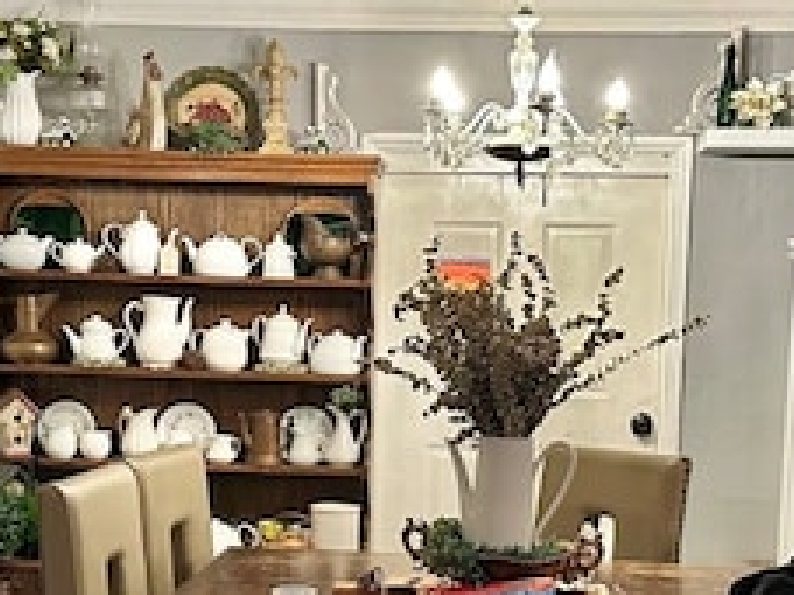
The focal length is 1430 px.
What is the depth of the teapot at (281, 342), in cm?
424.6
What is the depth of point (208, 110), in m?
4.320
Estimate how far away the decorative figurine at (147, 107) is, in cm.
419.9
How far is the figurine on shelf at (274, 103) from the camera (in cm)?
423.8
